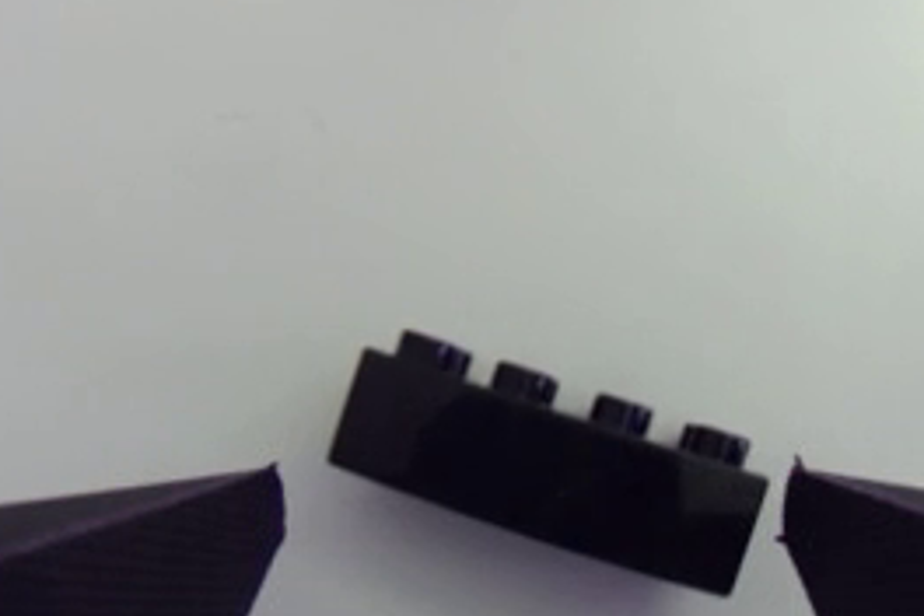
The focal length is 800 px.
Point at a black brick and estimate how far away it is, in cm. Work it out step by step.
Position in the image: (547, 463)
Edges: (346, 394), (755, 528)
Size in the image = √((755 − 346)² + (528 − 394)²) = 430 px
Real size ≈ 6.3 cm
Depth = focal length × real size / size in the image = 800 × 6.3 / 430 = 11.7 cm
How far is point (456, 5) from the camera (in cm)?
15.7
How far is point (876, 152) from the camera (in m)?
0.14
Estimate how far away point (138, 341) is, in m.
0.15
